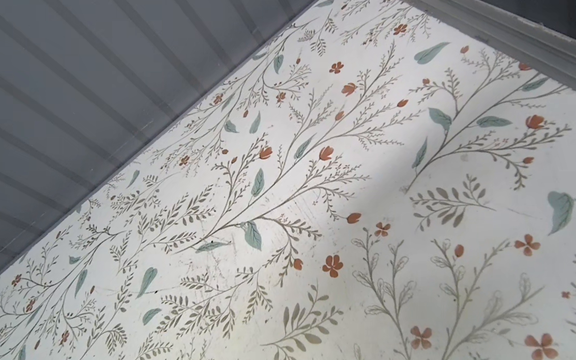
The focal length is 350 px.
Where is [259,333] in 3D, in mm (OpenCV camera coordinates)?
(-22, 111, 266)

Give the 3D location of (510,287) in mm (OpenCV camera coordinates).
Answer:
(131, 59, 194)

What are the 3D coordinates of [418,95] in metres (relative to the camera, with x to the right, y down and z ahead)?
(0.115, -0.069, 0.302)

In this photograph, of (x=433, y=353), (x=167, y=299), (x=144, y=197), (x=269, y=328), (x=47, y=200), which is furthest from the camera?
(x=47, y=200)

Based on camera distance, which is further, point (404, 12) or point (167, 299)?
point (404, 12)

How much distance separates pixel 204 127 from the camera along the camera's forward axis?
0.456 metres

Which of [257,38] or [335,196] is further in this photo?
[257,38]

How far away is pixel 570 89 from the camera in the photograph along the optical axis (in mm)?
233

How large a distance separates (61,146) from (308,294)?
1.435ft

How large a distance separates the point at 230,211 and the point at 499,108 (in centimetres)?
25.1

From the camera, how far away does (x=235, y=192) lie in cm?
36.3

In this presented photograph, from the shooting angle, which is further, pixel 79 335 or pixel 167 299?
pixel 79 335

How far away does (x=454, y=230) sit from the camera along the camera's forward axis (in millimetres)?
227

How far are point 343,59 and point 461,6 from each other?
136 millimetres

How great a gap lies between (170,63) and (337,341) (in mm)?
417

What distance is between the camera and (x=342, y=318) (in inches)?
9.34

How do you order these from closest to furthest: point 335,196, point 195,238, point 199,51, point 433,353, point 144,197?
point 433,353, point 335,196, point 195,238, point 144,197, point 199,51

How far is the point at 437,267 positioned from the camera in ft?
0.725

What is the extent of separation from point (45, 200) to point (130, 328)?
1.049ft

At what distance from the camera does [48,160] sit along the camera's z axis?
1.698 ft

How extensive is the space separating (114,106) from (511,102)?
48.3cm

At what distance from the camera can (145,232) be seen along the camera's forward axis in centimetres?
40.8

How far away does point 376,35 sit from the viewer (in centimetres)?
37.4
